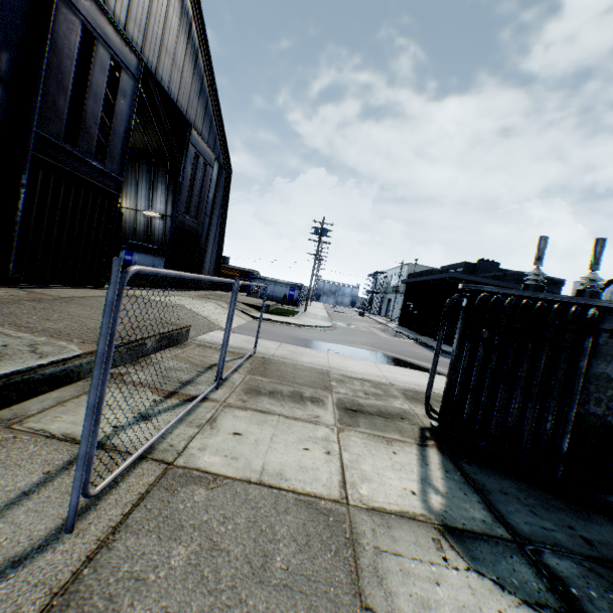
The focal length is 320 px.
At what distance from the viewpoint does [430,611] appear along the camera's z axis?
2.55m

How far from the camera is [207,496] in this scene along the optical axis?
130 inches

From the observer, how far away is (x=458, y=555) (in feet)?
10.6

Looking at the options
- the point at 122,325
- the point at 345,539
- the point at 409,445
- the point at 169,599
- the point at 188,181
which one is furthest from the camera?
the point at 188,181

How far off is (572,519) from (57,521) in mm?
5816

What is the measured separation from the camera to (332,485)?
3.94 meters

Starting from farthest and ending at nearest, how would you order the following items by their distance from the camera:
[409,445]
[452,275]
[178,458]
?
[452,275] → [409,445] → [178,458]

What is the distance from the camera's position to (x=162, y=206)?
29638mm

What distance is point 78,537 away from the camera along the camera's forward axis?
8.38ft

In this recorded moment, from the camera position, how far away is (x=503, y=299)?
5.67m

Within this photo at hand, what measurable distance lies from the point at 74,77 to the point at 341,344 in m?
15.4

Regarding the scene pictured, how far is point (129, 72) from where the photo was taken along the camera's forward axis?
13.6 metres

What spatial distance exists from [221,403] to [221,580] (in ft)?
11.2

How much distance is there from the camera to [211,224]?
2719cm

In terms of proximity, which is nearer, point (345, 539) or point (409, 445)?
point (345, 539)

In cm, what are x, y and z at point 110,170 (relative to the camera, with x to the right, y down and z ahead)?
(-845, -585, 1368)

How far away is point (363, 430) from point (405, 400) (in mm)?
2892

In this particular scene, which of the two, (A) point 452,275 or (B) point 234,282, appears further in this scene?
(A) point 452,275

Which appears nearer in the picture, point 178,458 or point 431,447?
point 178,458

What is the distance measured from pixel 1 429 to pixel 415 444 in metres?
5.83

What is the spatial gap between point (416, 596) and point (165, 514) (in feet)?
7.34

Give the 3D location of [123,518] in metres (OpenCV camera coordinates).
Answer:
(-1.59, 1.85, 2.82)

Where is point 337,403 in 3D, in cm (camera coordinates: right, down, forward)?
(67, 209, 700)
